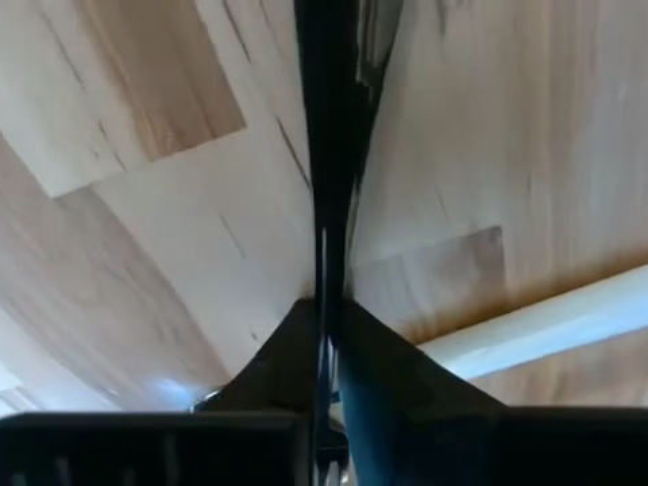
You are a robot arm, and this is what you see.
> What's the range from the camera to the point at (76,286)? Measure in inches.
3.5 in.
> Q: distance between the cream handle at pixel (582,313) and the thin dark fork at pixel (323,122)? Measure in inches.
3.0 in.
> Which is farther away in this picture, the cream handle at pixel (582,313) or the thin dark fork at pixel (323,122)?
The cream handle.
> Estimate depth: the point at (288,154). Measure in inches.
3.0 in.
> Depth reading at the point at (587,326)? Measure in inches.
4.2 in.
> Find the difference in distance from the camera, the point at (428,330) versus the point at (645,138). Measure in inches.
1.0 in.
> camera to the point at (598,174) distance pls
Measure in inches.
3.4 in.
